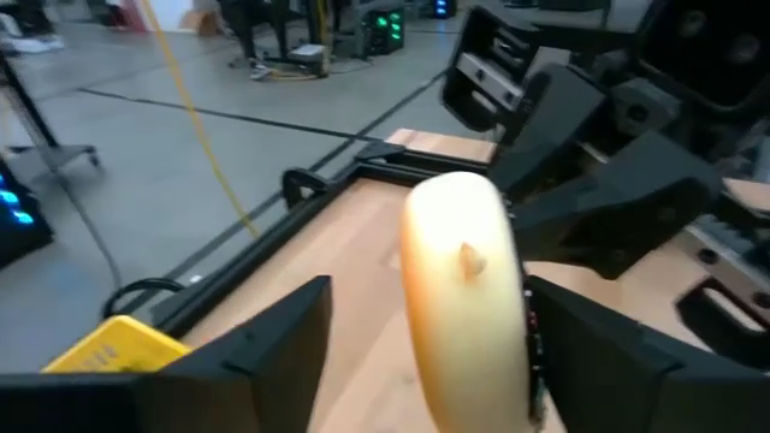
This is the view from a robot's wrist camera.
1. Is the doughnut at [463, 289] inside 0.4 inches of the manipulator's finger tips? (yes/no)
No.
